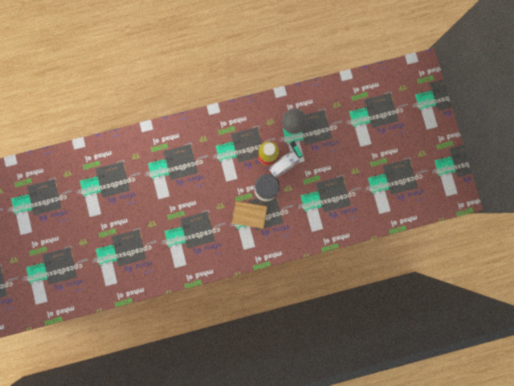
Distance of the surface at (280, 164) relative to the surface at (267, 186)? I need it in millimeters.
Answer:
83
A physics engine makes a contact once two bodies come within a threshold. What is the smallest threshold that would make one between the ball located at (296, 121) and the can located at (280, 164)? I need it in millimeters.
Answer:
54
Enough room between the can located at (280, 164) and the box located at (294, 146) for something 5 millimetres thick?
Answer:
Yes.
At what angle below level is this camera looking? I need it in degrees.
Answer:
86
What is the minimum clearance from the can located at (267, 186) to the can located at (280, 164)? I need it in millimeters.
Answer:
7
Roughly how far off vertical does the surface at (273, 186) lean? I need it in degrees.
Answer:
89
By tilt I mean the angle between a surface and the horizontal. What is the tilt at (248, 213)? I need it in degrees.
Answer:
0
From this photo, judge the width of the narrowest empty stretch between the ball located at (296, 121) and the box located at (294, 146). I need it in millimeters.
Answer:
18
